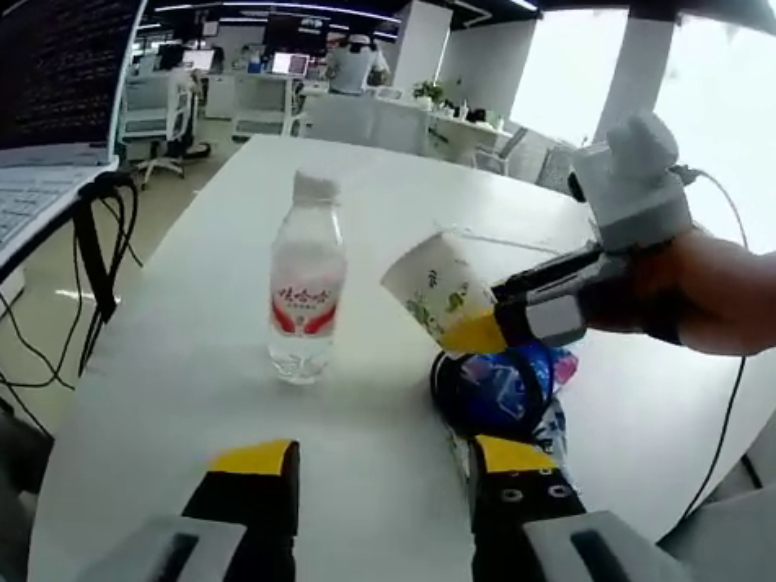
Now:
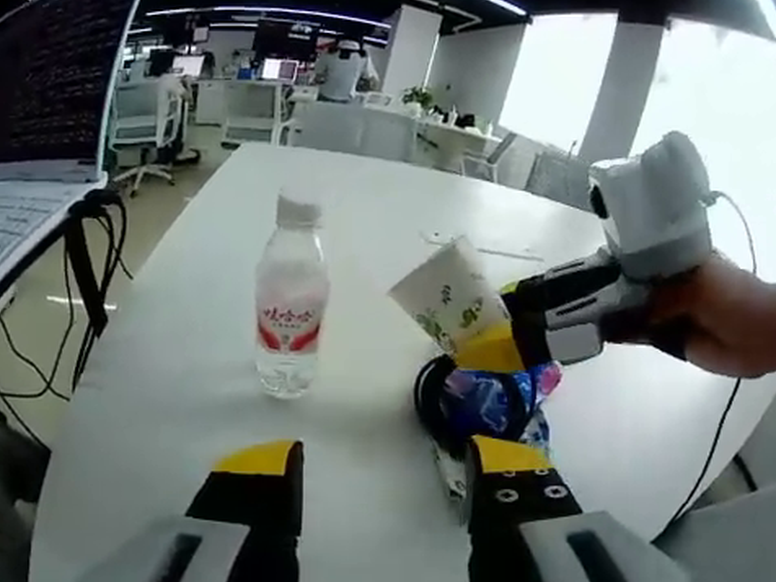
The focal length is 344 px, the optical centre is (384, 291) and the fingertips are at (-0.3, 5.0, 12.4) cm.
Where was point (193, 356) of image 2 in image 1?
[202, 343]
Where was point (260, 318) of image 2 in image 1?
[274, 298]
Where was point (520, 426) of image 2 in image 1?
[538, 414]
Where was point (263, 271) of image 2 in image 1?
[278, 249]
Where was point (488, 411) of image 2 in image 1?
[504, 399]
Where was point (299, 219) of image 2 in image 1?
[316, 195]
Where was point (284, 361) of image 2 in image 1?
[298, 344]
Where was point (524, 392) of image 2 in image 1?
[541, 380]
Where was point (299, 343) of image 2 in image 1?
[314, 325]
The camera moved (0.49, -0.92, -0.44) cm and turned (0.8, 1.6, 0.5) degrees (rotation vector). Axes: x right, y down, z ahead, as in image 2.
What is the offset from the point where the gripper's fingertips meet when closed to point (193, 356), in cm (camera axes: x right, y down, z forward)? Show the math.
Match in image 1: (202, 343)
Lens distortion: too large to triangulate
Estimated depth ≈ 29.1 cm
Right of the camera ≈ -18.5 cm
Down from the camera ≈ 6.2 cm
From the fingertips = (right, down, depth) − fingertips = (-18.5, 6.2, 29.1) − (-0.3, 5.0, 12.4) = (-18.2, 1.2, 16.7) cm
If I closed now, would that point be between the fingertips? no
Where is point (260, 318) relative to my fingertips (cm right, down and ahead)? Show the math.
Match in image 1: (274, 298)
Lens distortion: too large to triangulate
Estimated depth ≈ 23.3 cm
Right of the camera ≈ -8.9 cm
Down from the camera ≈ 1.9 cm
From the fingertips = (right, down, depth) − fingertips = (-8.9, 1.9, 23.3) − (-0.3, 5.0, 12.4) = (-8.6, -3.1, 10.9) cm
If I closed now, would that point be between the fingertips? no
